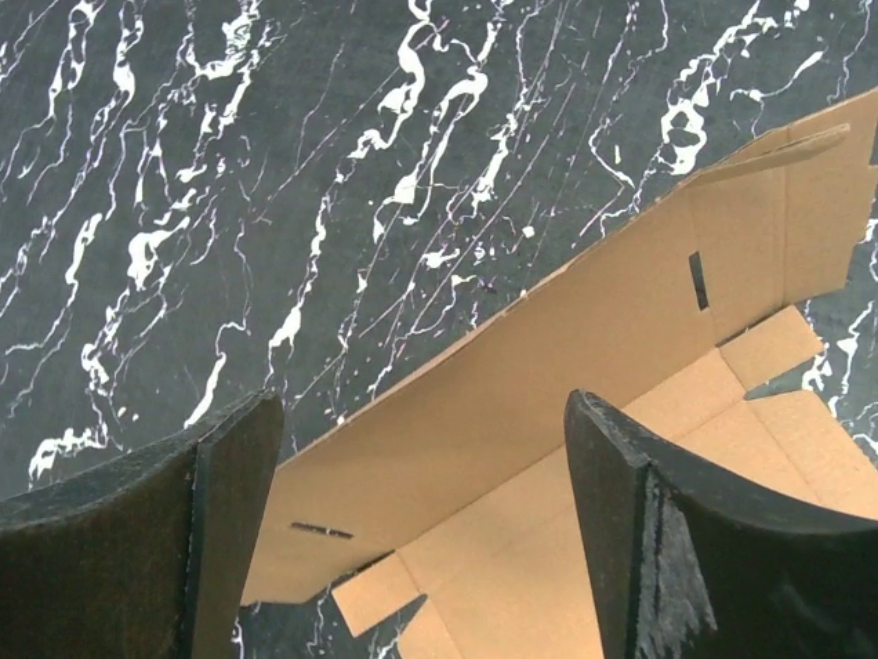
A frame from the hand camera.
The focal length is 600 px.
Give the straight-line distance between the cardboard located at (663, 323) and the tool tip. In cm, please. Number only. 15.2
